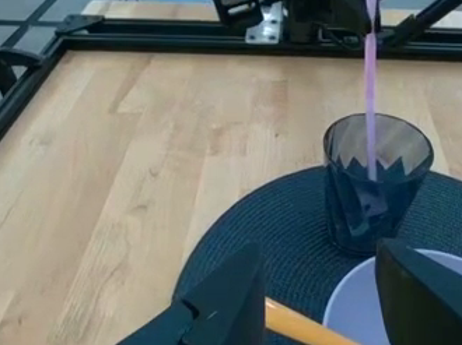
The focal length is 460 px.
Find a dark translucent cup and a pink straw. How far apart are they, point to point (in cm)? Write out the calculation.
Dark translucent cup: at (366, 204), depth ≈ 36.0 cm
Pink straw: at (373, 10), depth ≈ 28.2 cm
Difference in the image plane ≈ 12.7 cm
Depth difference = 36.0 − 28.2 = 7.8 cm
Straight-line distance = √(difference in the image plane² + depth difference²) = √(12.7² + 7.8²) = 14.9 cm
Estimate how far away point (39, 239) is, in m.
0.439
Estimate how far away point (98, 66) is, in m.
0.667
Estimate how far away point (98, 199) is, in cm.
48.0
